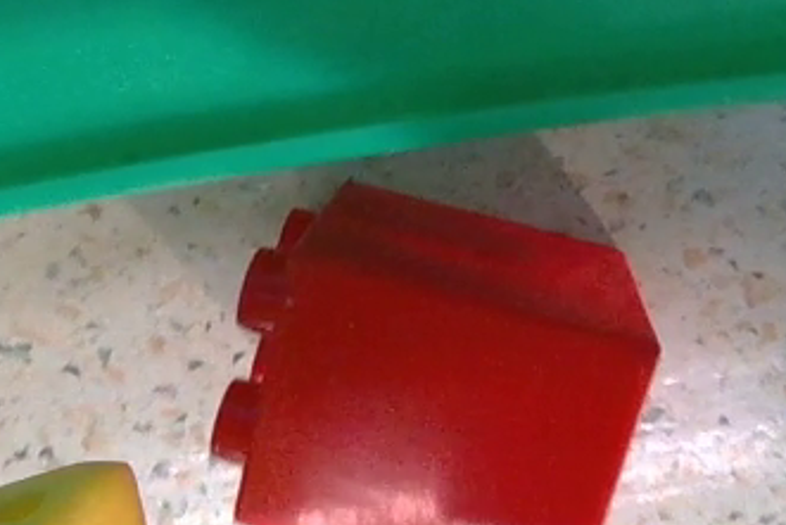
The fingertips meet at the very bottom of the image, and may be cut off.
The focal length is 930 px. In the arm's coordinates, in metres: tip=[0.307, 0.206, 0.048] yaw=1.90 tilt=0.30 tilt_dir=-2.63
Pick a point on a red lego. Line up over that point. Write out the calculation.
Red lego: at (430, 416)
Where the gripper would land: (479, 495)
Error right in the picture ≈ -0.004 m
Error up in the picture ≈ 0.009 m
Picture right, in the arm's axes = (cos(yaw), sin(yaw)) = (cos(1.90), sin(1.90)) = (-0.323, 0.946)
Picture up, in the arm's axes = (-sin(yaw), cos(yaw)) = (-0.946, -0.323)
Move = error right × picture right + error up × picture up = -0.004 × (-0.323, 0.946) + 0.009 × (-0.946, -0.323) = (-0.007, -0.007) m
New position = tip + move = (0.307, 0.206) + (-0.007, -0.007) = (0.300, 0.199) m
Length of the move = √((-0.007)² + (-0.007)²) = 0.010 m
Lined up before the move (within 0.02 m)? 0.010 < 0.02, so yes
